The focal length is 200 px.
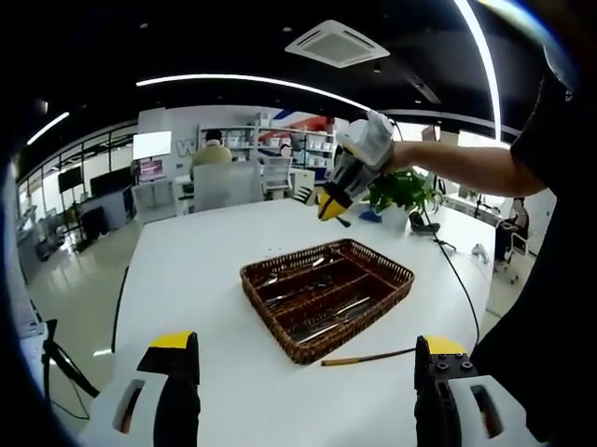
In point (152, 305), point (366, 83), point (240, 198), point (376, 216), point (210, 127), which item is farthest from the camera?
point (210, 127)

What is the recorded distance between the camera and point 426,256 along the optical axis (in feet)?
2.094

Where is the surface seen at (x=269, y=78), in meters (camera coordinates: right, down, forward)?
(-0.768, -3.087, 2.698)

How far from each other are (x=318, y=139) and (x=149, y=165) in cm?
420.1

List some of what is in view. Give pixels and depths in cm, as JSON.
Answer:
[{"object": "white bench", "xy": [204, 270], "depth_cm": 48.6}, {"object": "thin brown stick", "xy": [370, 358], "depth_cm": 28.6}, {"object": "wicker tray", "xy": [326, 296], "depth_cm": 37.9}]

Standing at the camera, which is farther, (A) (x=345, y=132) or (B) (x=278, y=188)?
(B) (x=278, y=188)

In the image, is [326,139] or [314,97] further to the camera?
[326,139]

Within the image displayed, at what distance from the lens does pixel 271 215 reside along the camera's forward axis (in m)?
0.928

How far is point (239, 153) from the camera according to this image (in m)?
4.104

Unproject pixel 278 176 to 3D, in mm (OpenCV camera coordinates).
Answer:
(-480, -1006, 2870)

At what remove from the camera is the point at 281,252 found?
60.7cm

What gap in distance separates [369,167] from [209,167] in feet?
3.744

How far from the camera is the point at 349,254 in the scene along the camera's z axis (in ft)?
1.951

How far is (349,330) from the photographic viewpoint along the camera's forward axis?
0.307m

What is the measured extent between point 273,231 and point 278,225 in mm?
64

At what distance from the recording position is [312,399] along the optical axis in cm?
21.7

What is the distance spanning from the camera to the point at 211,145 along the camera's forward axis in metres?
1.746

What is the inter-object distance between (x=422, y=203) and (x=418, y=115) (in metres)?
4.953
